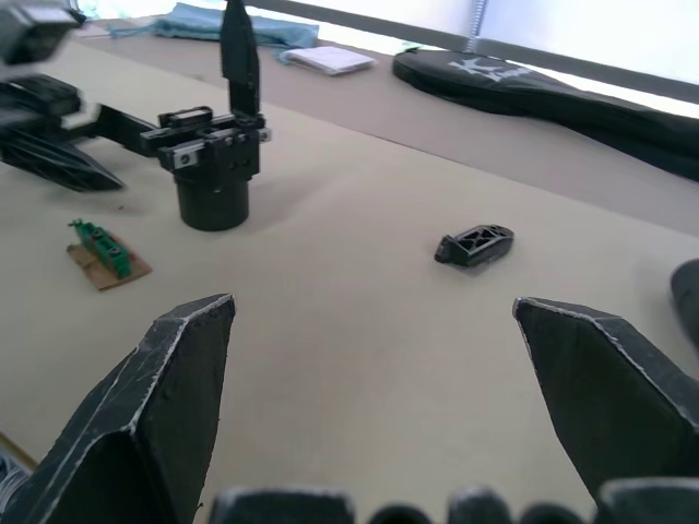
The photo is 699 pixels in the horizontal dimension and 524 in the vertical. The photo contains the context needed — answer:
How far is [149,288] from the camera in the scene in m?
0.233

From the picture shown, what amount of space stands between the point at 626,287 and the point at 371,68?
583mm

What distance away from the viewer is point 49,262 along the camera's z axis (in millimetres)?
242

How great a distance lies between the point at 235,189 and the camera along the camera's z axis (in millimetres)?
281

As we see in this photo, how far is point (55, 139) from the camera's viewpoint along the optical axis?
12.00 inches

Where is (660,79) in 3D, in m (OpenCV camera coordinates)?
(0.559, -0.327, 0.769)

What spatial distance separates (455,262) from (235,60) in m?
0.189

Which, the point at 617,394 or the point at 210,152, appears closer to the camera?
the point at 617,394

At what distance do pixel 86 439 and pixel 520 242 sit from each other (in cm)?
30.9

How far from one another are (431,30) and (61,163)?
838mm

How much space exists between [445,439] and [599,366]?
4.69 inches

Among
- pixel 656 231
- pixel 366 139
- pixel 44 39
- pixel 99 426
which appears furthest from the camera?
pixel 366 139

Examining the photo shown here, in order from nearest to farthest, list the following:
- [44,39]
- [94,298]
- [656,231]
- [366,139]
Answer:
[94,298] < [44,39] < [656,231] < [366,139]

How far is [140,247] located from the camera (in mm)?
262

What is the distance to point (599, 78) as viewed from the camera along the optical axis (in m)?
0.817

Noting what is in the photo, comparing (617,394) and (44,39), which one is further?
(44,39)

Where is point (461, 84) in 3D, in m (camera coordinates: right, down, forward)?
(0.157, -0.250, 0.611)

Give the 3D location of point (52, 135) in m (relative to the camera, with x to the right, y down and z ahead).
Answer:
(-0.216, -0.089, 0.306)

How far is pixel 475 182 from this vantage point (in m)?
0.401

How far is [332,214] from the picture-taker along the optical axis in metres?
0.323

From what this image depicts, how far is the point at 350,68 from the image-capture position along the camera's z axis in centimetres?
67.5

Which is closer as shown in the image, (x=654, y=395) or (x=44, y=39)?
(x=654, y=395)

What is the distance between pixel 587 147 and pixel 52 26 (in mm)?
543
